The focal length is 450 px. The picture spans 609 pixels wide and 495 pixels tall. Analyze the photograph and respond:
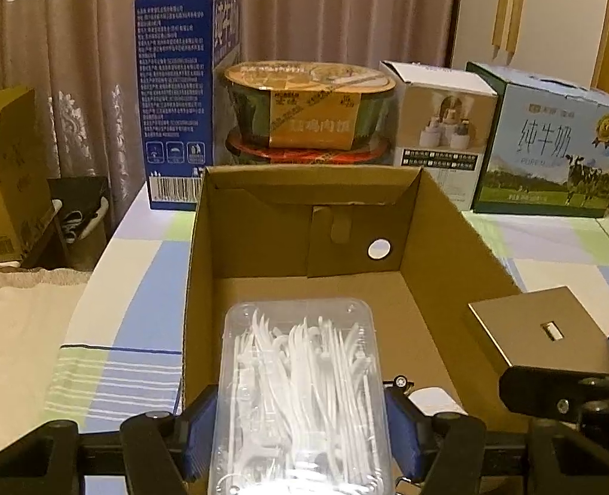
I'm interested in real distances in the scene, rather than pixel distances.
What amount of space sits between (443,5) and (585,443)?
1.551 metres

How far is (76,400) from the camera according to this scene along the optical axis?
32.6 cm

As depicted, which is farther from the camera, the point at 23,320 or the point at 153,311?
the point at 23,320

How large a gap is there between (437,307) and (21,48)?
1.687 m

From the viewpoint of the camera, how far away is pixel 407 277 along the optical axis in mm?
473

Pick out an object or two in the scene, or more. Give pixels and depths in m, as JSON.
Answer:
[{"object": "open cardboard box", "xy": [465, 243], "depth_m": 0.348}, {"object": "green milk case", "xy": [551, 146], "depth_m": 0.564}, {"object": "blue milk carton", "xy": [186, 98], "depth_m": 0.487}, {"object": "white box", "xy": [443, 113], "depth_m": 0.535}]

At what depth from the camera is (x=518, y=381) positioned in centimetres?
15.4

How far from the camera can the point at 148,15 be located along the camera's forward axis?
42.6cm

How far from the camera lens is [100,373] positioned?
1.155 ft

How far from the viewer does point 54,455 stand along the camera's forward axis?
0.072 m

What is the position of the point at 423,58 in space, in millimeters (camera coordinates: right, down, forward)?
(415, -670, 1441)

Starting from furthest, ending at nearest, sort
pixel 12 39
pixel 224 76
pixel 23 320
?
1. pixel 12 39
2. pixel 23 320
3. pixel 224 76

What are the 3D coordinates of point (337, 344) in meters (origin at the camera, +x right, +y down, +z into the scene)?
(0.011, 0.033, 0.150)

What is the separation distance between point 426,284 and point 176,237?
0.294m

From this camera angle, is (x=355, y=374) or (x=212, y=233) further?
(x=212, y=233)

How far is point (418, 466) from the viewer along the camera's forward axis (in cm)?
9.7

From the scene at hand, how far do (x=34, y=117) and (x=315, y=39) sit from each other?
902 mm

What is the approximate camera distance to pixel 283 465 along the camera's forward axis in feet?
0.377
